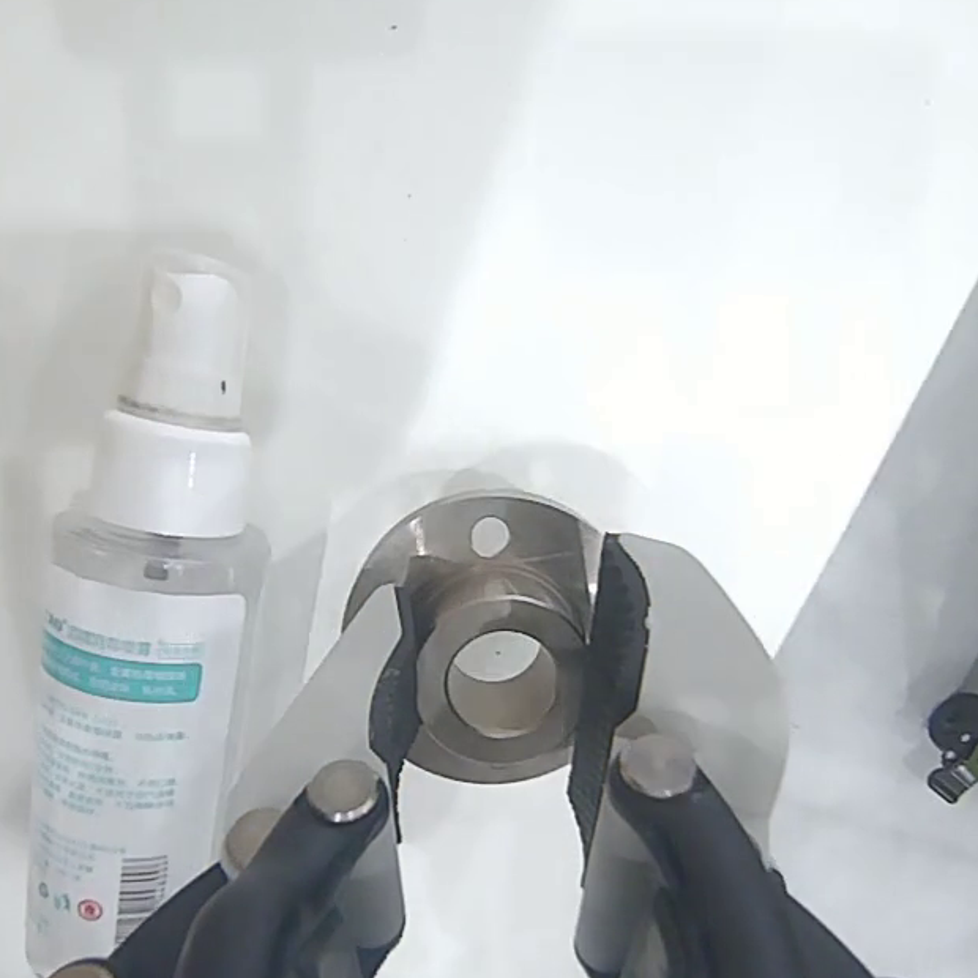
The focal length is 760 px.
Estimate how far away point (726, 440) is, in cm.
15.4
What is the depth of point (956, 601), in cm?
77.9
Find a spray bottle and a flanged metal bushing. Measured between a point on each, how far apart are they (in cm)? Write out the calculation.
Spray bottle: pixel (131, 680), depth: about 13.4 cm
Flanged metal bushing: pixel (474, 540), depth: about 12.9 cm
Offset across the image: about 6.6 cm
Depth offset = 13.4 - 12.9 = 0.5 cm
Total distance = sqrt(offset across the image^2 + depth offset^2) = sqrt(6.6^2 + 0.5^2) = 6.6 cm
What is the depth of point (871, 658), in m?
0.794
